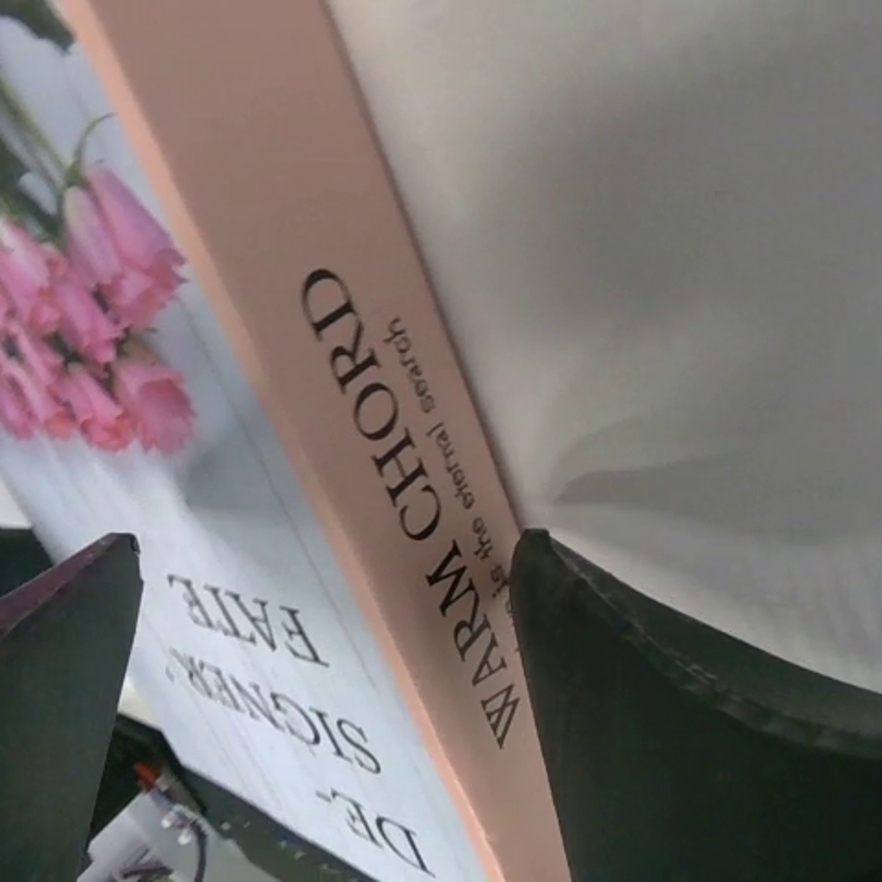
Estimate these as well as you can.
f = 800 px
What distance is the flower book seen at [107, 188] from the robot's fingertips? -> 2.7 inches, roughly.
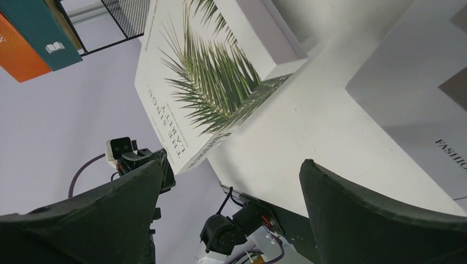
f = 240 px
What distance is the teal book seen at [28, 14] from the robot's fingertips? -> 11.2 inches, roughly.
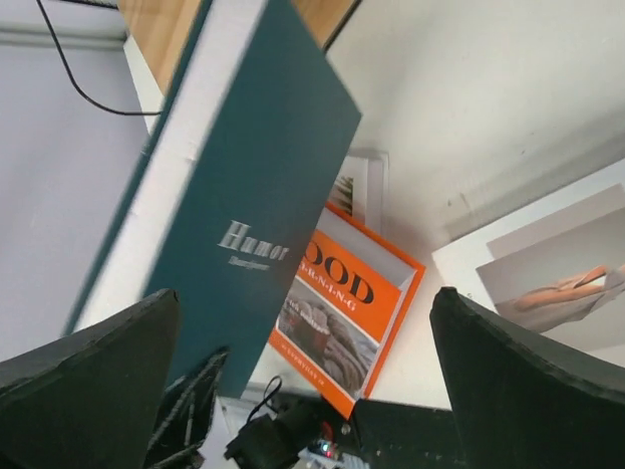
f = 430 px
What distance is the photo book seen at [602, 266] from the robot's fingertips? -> 10.9 inches, roughly.
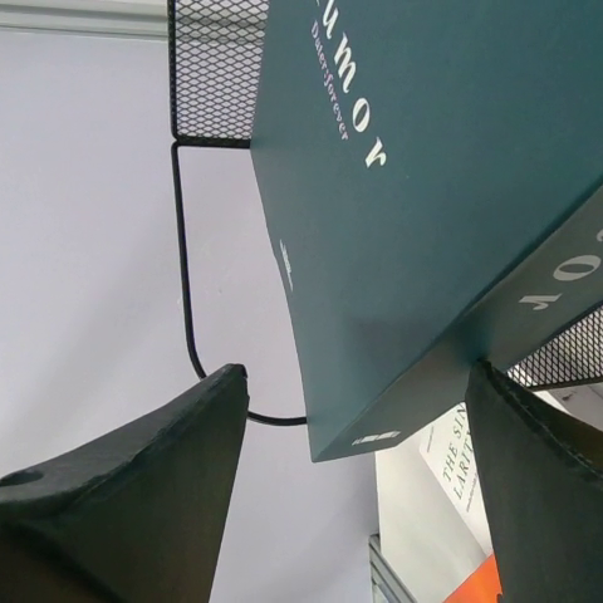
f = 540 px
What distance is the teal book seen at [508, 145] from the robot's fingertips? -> 3.0 inches, roughly.
